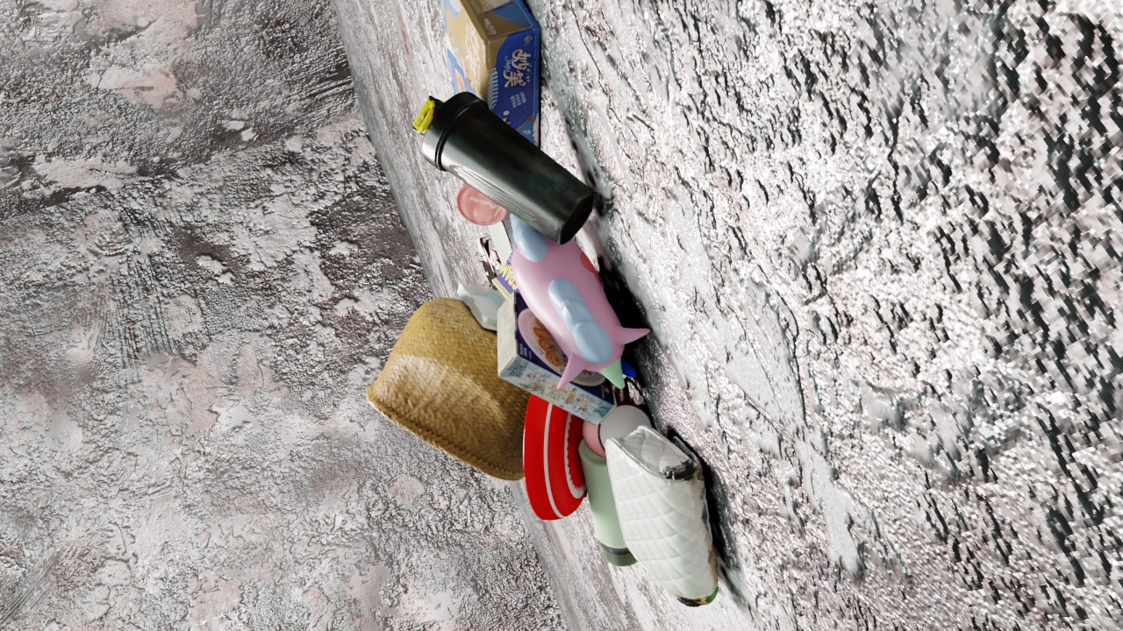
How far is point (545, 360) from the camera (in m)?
0.971
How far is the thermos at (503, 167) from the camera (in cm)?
91.2
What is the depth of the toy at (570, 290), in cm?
93.7
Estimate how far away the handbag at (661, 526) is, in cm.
93.7
